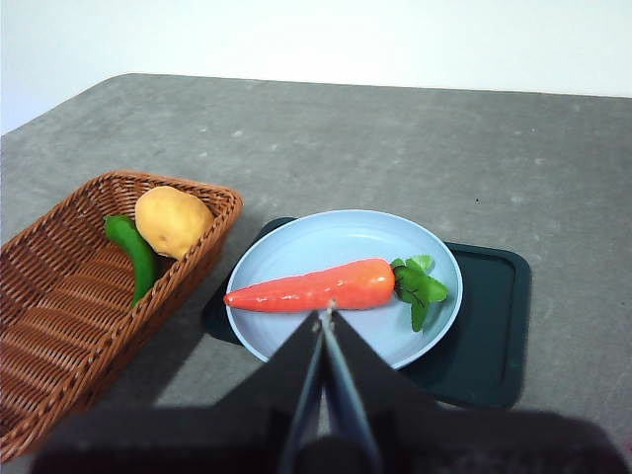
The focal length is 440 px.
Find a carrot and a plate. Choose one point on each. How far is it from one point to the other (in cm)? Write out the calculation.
Carrot: pixel (360, 283), depth ≈ 35.8 cm
Plate: pixel (321, 241), depth ≈ 44.6 cm
Offset in the image plane ≈ 4.6 cm
Depth offset = 44.6 − 35.8 = 8.8 cm
Distance = √(offset in the image plane² + depth offset²) = √(4.6² + 8.8²) = 9.9 cm
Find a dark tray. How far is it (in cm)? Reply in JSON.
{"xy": [475, 367], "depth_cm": 33.2}
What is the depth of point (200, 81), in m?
0.88
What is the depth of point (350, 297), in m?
0.36
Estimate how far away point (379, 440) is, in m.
0.07
